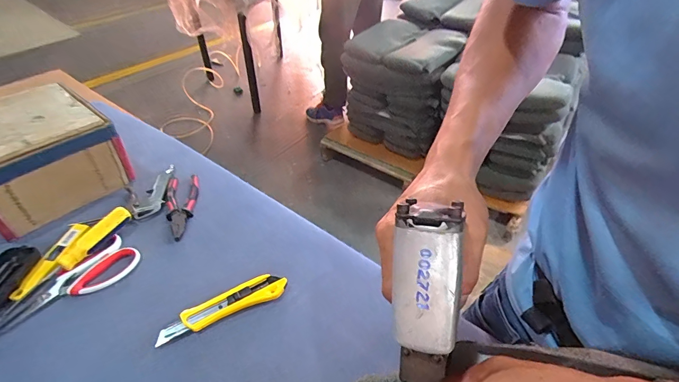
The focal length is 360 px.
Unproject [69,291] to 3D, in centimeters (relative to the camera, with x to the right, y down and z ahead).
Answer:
(-37.3, 13.9, 49.9)

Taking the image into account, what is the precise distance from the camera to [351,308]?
0.513 m

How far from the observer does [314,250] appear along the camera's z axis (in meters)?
0.579

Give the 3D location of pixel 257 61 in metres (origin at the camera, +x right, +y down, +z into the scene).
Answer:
(-0.580, -0.918, 2.561)

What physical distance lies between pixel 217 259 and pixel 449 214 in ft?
1.434

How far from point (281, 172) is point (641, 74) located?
6.298 ft

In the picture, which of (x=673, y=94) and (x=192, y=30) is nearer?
(x=673, y=94)

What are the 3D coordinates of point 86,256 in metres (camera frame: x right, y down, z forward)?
(-0.370, 0.096, 0.528)

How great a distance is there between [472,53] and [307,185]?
152.6 centimetres

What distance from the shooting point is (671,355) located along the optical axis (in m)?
0.245

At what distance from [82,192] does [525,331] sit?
2.325 ft

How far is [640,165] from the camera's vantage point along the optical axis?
0.216m

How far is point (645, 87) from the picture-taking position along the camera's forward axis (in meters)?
0.189

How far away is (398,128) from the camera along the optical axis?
1.682 metres

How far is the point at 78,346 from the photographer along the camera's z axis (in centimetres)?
45.1

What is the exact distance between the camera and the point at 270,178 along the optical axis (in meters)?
2.012

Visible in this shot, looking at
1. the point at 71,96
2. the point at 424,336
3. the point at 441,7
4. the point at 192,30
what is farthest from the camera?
the point at 192,30

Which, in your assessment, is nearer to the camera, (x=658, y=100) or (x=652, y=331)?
(x=658, y=100)

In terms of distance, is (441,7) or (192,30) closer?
(441,7)

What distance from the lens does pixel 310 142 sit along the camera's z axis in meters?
2.166

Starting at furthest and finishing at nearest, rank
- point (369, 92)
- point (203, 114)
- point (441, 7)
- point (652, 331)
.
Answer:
1. point (203, 114)
2. point (441, 7)
3. point (369, 92)
4. point (652, 331)

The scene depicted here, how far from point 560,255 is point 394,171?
4.751 ft

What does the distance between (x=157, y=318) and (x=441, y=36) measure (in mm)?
1629
